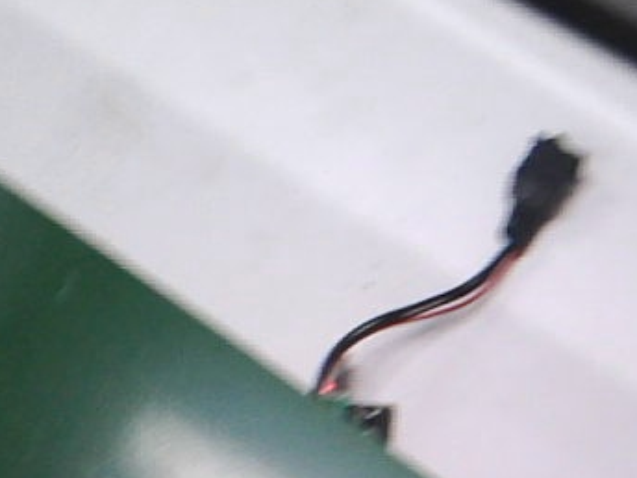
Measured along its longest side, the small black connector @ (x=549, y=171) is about 3.7 cm.
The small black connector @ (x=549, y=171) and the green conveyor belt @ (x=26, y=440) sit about 19.1 cm from each other.
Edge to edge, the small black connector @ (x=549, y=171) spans 2.0 cm.
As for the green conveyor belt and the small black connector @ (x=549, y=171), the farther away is the small black connector.
